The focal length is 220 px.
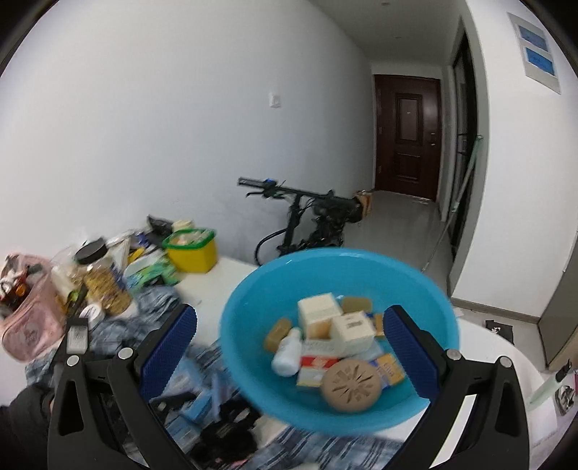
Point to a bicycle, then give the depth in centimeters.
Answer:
(293,220), 92.4 centimeters

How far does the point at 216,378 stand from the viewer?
261 mm

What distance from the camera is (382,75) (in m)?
2.788

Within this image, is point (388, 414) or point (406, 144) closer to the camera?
point (388, 414)

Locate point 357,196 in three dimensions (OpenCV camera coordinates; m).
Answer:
(0.888, -0.574, 2.708)

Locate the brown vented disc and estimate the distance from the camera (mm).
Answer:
(351, 383), 238 mm

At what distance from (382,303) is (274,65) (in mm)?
1376

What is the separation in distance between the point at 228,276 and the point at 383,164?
3.835m

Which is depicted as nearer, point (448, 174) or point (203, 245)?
point (203, 245)

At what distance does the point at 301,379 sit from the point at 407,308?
220mm

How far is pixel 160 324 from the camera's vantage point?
1.128 ft

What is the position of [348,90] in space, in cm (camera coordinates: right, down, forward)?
(69.0, -172.8, 203.9)

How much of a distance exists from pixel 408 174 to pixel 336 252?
12.355 ft

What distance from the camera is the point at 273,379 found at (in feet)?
0.921

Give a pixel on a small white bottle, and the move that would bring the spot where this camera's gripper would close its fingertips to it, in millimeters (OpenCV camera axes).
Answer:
(286, 357), offset (-3, 125, 153)

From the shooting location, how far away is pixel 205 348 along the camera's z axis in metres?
0.338

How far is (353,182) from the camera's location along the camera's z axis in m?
2.716

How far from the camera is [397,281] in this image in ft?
1.216

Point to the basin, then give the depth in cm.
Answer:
(238, 326), 29.2 cm

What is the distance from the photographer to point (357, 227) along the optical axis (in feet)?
8.404

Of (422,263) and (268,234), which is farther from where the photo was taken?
(422,263)
